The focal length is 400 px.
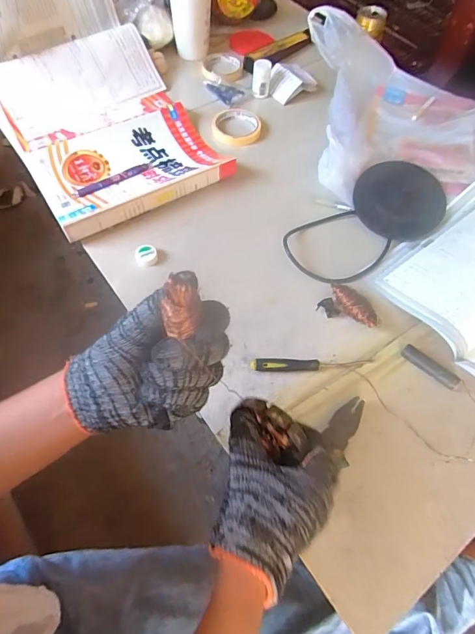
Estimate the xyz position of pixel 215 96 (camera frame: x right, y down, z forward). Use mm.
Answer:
(-44, -448, 808)

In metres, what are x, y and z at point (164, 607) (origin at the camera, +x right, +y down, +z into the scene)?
(-0.075, 0.299, 0.410)

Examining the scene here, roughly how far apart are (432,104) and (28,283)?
1.085 metres

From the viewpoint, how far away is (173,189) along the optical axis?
0.634 metres

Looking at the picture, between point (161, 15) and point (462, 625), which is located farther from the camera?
point (161, 15)

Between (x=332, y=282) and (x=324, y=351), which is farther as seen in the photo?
(x=332, y=282)

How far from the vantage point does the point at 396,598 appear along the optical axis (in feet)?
1.282

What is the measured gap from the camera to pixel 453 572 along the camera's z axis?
1.949 ft

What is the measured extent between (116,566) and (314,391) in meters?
0.296

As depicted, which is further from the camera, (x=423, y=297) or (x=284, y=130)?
(x=284, y=130)

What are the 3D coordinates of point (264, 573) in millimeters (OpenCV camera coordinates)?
(20, 187, 290)

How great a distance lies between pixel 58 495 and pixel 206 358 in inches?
31.79

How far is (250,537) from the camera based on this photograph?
295 millimetres

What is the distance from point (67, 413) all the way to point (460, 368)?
1.560 feet

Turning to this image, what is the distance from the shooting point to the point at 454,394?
0.493m

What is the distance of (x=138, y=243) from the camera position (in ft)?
1.980

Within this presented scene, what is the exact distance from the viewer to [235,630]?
0.269 m

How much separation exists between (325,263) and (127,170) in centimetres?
36.8

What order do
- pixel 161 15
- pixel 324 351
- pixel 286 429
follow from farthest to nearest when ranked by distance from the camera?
1. pixel 161 15
2. pixel 324 351
3. pixel 286 429

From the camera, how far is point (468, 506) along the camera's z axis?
435 mm

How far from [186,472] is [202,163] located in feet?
2.054

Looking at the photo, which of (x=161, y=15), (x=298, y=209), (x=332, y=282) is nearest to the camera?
(x=332, y=282)

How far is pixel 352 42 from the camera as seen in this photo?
2.373 ft
